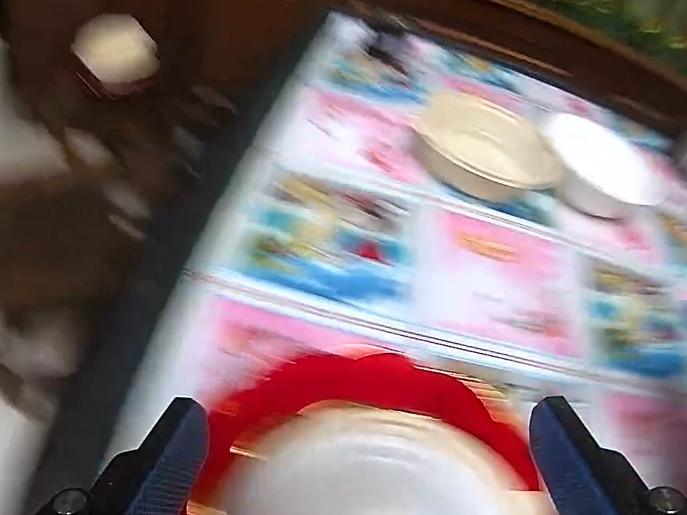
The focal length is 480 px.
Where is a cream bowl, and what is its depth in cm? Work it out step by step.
Position in the image: (485, 149)
Endpoints: (413, 118), (557, 185)
Apparent span = sqrt((557 - 413)^2 + (185 - 118)^2) = 159 px
Real span: about 15.2 cm
Depth = focal length * real span / apparent span = 480 * 15.2 / 159 = 45.9 cm
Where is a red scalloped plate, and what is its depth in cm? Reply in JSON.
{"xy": [415, 378], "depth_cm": 25.3}
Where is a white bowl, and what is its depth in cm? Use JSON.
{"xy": [605, 168], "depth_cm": 51.9}
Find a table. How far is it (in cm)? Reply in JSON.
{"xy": [493, 277], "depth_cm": 38.1}
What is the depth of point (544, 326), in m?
0.36
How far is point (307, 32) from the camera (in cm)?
61.9
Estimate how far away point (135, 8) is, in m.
1.18
